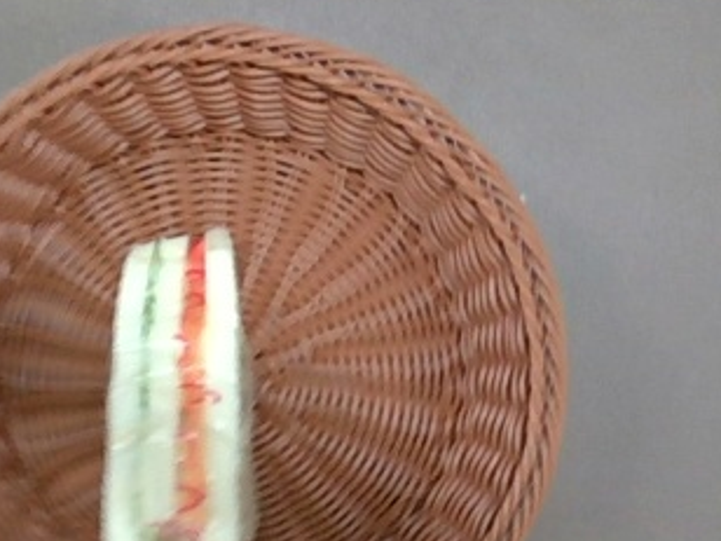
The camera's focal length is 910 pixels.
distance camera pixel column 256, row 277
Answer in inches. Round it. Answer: 16 in
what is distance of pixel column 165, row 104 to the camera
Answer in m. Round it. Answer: 0.40 m
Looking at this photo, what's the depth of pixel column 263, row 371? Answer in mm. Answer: 415 mm
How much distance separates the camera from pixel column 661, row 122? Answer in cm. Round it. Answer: 44 cm
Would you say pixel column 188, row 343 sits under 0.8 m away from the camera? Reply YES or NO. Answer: YES
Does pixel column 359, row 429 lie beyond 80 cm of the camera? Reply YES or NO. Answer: NO
